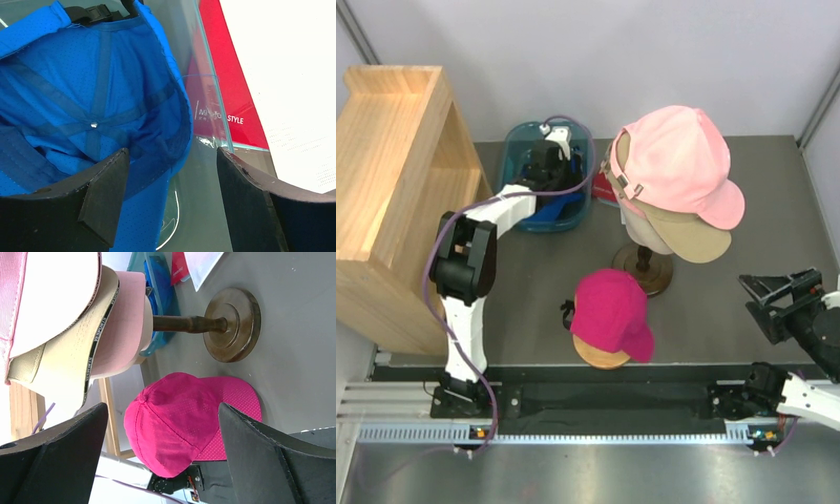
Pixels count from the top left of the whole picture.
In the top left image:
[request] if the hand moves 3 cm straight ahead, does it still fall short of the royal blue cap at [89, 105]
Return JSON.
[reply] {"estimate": true}
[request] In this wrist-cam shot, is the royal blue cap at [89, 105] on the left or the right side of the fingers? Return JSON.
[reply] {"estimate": "left"}
